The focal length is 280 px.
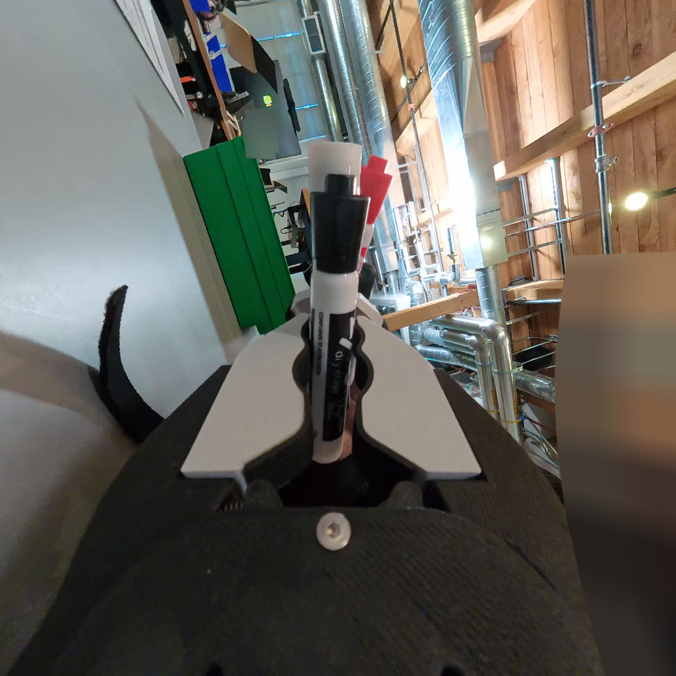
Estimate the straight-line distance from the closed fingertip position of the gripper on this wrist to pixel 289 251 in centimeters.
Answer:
401.4

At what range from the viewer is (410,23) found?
151.29 inches

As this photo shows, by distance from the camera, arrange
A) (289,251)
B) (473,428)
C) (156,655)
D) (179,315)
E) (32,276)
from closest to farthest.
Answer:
(156,655) < (473,428) < (32,276) < (179,315) < (289,251)

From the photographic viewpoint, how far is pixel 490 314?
2.894m

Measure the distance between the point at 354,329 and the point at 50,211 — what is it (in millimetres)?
147

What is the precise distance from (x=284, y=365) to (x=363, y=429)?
0.117ft

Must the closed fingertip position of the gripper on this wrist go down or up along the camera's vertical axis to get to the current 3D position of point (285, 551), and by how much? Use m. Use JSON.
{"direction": "down", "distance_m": 0.045}

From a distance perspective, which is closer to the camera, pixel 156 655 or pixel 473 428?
pixel 156 655

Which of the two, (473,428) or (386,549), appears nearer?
(386,549)

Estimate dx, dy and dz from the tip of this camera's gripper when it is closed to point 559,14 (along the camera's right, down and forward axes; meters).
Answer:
(1.781, -2.588, 2.135)

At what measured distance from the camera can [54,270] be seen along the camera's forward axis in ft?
0.393

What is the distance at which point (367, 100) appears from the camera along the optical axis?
4.527 m

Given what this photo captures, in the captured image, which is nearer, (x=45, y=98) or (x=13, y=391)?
(x=13, y=391)

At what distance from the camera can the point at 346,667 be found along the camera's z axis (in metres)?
0.037

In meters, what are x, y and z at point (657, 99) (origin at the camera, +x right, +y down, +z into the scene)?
(1.992, -1.483, 1.766)

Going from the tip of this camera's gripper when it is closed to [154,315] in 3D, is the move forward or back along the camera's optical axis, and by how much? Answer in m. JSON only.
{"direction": "forward", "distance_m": 0.048}

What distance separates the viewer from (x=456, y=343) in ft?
10.816

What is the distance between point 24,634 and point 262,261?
16.74 inches

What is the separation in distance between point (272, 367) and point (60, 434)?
0.267ft

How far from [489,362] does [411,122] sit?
3487 millimetres

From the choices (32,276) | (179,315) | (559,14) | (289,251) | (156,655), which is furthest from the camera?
(289,251)

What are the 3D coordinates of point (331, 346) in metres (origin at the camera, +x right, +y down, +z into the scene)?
(-0.003, 0.003, 0.108)

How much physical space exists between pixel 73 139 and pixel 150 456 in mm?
200

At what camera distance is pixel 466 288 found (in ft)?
12.075

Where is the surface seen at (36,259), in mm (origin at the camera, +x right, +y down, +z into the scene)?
(-120, -31, 113)

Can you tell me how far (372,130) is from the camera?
181.77 inches

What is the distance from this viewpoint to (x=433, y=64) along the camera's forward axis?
8.362ft
